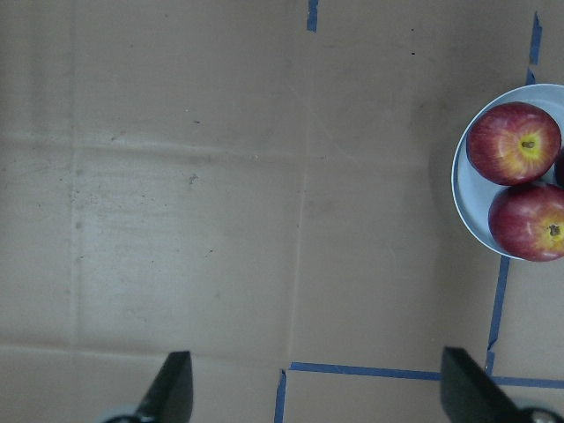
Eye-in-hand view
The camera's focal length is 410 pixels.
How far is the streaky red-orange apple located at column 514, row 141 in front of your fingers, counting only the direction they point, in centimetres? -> approximately 22.0 centimeters
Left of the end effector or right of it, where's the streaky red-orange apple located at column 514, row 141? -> right
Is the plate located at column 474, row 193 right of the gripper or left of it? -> right
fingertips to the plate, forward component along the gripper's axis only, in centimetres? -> approximately 28.3 centimeters
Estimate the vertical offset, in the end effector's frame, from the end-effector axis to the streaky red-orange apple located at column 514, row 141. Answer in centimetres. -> up by 10.0 centimeters
